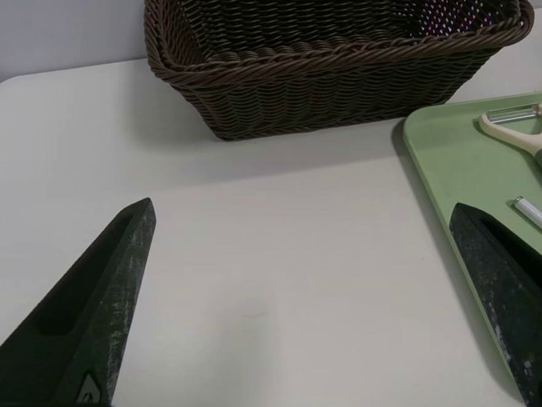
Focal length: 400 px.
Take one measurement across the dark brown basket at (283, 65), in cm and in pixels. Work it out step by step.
Actual size ≈ 26.2 cm
Edges: (152, 69), (477, 69)
Size in pixels = 477 − 152 = 325 px
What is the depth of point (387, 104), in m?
0.363
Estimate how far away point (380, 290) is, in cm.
28.4
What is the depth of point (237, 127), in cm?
36.2
